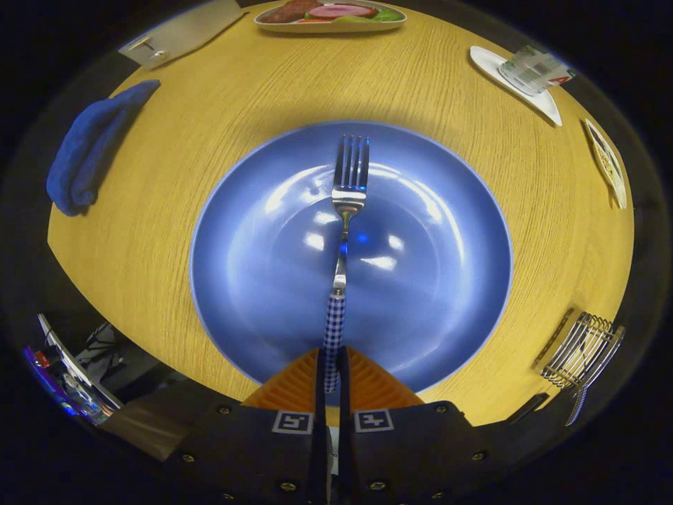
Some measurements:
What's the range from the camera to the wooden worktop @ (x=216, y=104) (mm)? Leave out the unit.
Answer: 140
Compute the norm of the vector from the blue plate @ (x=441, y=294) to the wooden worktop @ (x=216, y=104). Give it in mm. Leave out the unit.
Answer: 256
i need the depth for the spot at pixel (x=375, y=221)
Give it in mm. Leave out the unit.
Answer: 142
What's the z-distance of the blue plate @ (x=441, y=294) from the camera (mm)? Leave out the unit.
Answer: 146
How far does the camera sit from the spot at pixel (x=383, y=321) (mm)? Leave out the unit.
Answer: 148
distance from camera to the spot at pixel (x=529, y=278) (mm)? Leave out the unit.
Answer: 153
